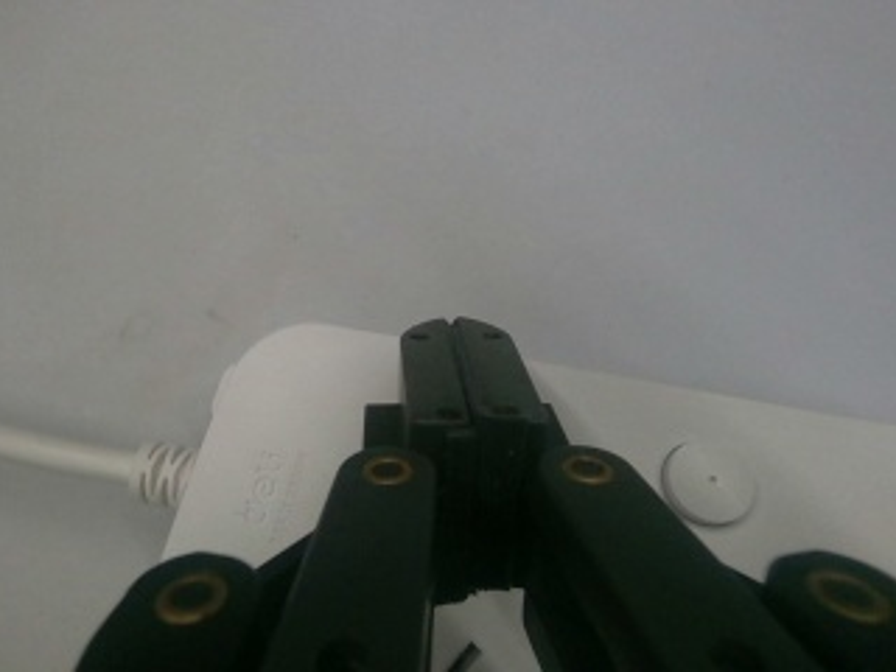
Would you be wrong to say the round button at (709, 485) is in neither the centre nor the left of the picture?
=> no
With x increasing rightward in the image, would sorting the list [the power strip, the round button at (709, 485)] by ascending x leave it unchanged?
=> yes
